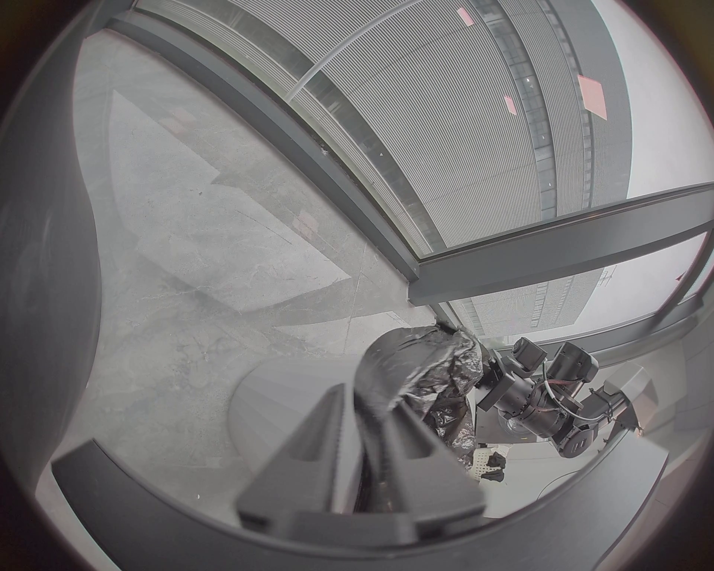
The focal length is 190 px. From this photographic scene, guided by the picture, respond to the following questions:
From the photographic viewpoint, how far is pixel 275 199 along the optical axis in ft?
1.101

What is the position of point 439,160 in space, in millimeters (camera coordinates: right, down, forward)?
(201, -308, 393)

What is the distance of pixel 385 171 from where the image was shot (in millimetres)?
452

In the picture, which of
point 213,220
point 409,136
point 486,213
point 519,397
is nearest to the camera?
point 519,397

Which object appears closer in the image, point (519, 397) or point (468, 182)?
point (519, 397)

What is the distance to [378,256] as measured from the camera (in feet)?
1.917

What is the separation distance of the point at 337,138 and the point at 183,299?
1.506ft

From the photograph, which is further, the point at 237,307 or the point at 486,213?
the point at 486,213

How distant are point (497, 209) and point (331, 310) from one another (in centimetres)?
54.1

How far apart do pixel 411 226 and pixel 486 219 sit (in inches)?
9.45

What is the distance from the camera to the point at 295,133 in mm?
343

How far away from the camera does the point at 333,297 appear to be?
406mm

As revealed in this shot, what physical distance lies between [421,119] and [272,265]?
43.2cm

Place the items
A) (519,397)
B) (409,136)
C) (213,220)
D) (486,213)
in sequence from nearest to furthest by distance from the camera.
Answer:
1. (519,397)
2. (213,220)
3. (409,136)
4. (486,213)

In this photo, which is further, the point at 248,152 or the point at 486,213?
the point at 486,213

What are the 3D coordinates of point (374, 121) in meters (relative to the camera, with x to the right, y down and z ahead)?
(0.039, -0.369, 0.345)

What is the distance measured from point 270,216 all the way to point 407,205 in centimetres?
38.7

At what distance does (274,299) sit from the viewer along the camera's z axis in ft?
0.987

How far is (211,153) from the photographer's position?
23.8cm

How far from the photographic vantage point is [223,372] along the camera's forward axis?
216 mm

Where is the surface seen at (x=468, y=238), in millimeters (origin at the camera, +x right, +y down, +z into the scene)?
(375, -163, 583)

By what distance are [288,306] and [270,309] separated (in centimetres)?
3.6

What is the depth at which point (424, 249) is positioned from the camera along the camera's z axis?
0.668m
